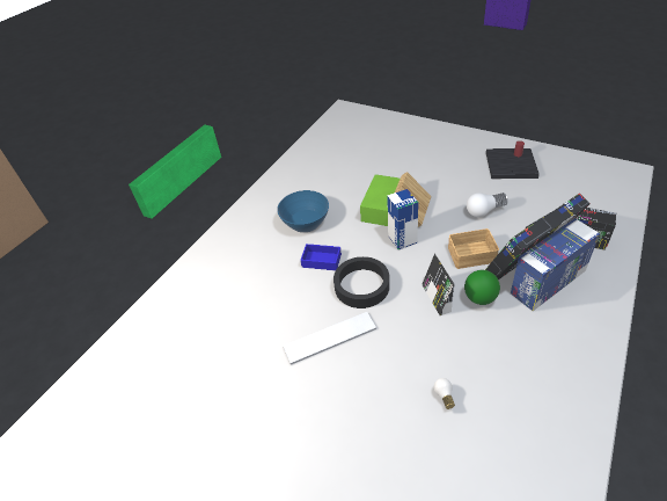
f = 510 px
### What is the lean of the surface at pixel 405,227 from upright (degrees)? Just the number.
0

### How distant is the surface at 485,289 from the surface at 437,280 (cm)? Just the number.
8

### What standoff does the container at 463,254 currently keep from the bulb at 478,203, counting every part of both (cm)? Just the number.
5

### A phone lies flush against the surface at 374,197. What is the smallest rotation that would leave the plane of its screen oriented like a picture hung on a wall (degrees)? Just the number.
90

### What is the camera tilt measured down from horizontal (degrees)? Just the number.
45

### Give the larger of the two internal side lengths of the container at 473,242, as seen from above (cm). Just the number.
7

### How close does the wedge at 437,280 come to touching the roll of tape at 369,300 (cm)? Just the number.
5

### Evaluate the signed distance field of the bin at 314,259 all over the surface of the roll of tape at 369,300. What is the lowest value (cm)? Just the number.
1

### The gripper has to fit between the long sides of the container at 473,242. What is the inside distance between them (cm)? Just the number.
5

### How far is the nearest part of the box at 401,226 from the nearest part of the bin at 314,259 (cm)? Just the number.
10

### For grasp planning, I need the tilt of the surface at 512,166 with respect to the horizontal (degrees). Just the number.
0

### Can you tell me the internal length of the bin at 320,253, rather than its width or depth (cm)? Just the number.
6

